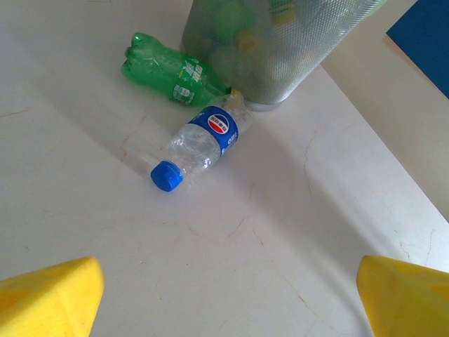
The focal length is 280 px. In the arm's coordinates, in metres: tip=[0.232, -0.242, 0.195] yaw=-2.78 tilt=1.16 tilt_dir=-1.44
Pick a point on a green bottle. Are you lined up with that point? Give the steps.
Green bottle: pixel (172, 67)
Where the gripper would land if it went straight down: (129, 334)
Error right in the picture ≈ -0.015 m (as if seen from straight overhead; perspective puts the point's pixel right of the landing spot)
Error up in the picture ≈ 0.285 m
Picture right, in the arm's axes = (cos(yaw), sin(yaw)) = (cos(-2.78), sin(-2.78)) = (-0.935, -0.354)
Picture up, in the arm's axes = (-sin(yaw), cos(yaw)) = (0.354, -0.935)
Move = error right · picture right + error up · picture up = -0.015 · (-0.935, -0.354) + 0.285 · (0.354, -0.935) = (0.115, -0.261) m
Goal = tip + move = (0.232, -0.242) + (0.115, -0.261) = (0.347, -0.503) m
Distance to move = √(0.115² + (-0.261)²) = 0.285 m
Lined up (within 0.02 m)? 0.285 ≥ 0.02, so no
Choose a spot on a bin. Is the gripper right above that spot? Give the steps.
Bin: pixel (280, 49)
Where the gripper would land if it went straight down: (129, 334)
Error right in the picture ≈ 0.108 m
Error up in the picture ≈ 0.314 m
Picture right, in the arm's axes = (cos(yaw), sin(yaw)) = (cos(-2.78), sin(-2.78)) = (-0.935, -0.354)
Picture up, in the arm's axes = (-sin(yaw), cos(yaw)) = (0.354, -0.935)
Move = error right · picture right + error up · picture up = 0.108 · (-0.935, -0.354) + 0.314 · (0.354, -0.935) = (0.010, -0.332) m
Goal = tip + move = (0.232, -0.242) + (0.010, -0.332) = (0.242, -0.574) m
Distance to move = √(0.010² + (-0.332)²) = 0.332 m
Lined up (within 0.02 m)? 0.332 ≥ 0.02, so no
